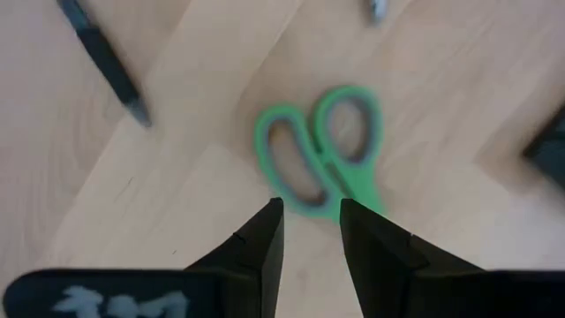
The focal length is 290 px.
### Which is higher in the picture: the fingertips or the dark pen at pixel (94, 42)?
The dark pen at pixel (94, 42) is higher in the picture.

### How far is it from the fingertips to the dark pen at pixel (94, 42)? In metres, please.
It measures 0.136 m.

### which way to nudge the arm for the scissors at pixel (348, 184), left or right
Right, as far as I can tell.

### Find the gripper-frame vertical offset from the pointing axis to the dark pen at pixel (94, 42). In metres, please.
It's 0.061 m up in the gripper's frame.

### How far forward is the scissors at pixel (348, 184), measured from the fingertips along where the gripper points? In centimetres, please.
About 6.0 cm.

